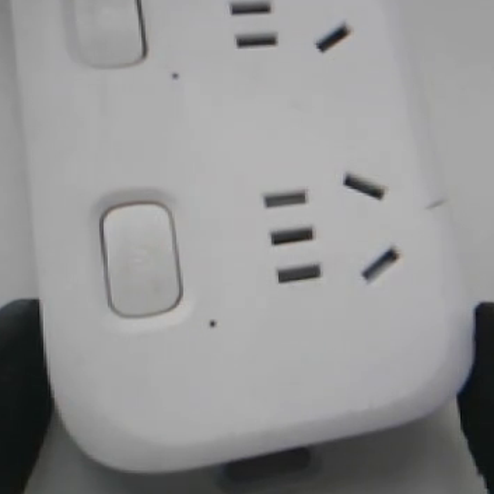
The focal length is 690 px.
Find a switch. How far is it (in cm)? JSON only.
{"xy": [139, 233], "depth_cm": 9.9}
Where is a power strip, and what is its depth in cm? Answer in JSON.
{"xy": [251, 281], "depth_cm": 10.0}
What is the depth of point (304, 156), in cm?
10.7
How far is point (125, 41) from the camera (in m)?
0.108
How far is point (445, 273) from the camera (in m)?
0.106
